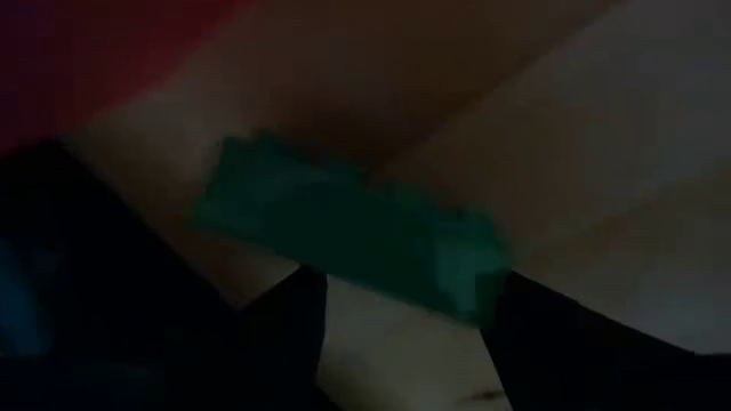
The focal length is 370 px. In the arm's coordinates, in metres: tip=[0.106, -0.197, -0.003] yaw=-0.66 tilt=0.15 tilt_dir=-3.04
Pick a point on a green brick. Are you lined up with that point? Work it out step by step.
Green brick: at (355, 233)
Where the gripper would land: (402, 256)
Offset right in the image ~ -0.012 m
Offset up in the image ~ 0.021 m
Image right, in the arm's axes = (cos(yaw), sin(yaw)) = (cos(-0.66), sin(-0.66)) = (0.790, -0.613)
Image up, in the arm's axes = (-sin(yaw), cos(yaw)) = (0.613, 0.790)
Move = offset right * image right + offset up * image up = -0.012 * (0.790, -0.613) + 0.021 * (0.613, 0.790) = (0.003, 0.024) m
Target = tip + move = (0.106, -0.197) + (0.003, 0.024) = (0.109, -0.173) m
Distance to move = sqrt(0.003**2 + 0.024**2) = 0.024 m
Lined up (within 0.02 m)? 0.024 >= 0.02, so no
